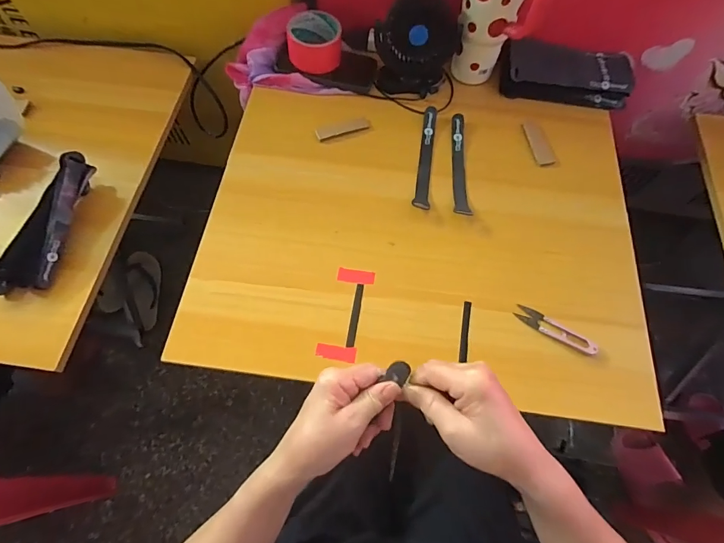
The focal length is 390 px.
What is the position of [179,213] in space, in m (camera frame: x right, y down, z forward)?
(-0.557, -0.177, 1.177)

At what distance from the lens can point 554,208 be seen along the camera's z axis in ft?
1.824

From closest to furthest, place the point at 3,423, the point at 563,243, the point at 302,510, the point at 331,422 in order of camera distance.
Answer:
the point at 331,422, the point at 302,510, the point at 563,243, the point at 3,423

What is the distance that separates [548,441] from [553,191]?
714 mm

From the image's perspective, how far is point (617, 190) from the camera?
566 millimetres

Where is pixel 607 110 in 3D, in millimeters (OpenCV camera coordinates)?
(415, -272, 650)

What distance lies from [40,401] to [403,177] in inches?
44.24

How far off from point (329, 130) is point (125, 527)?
980 mm

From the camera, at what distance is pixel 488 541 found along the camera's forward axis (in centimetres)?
44.5

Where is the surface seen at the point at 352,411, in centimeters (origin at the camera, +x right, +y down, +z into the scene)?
(-0.8, 11.7, 32.2)

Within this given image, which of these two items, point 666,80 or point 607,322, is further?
point 666,80

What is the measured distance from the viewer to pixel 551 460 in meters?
0.315

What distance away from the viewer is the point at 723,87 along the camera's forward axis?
0.682 meters

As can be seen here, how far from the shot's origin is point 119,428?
0.966 m

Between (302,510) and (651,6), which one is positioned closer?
(302,510)

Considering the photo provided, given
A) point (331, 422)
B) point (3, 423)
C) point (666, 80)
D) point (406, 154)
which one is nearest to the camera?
point (331, 422)

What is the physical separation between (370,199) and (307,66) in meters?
0.270

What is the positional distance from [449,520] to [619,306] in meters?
0.347

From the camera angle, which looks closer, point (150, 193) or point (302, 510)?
point (302, 510)

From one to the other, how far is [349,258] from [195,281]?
20.4 centimetres

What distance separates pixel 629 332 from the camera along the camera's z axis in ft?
1.614

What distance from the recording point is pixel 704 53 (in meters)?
0.632

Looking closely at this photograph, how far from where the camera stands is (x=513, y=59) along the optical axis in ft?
2.037
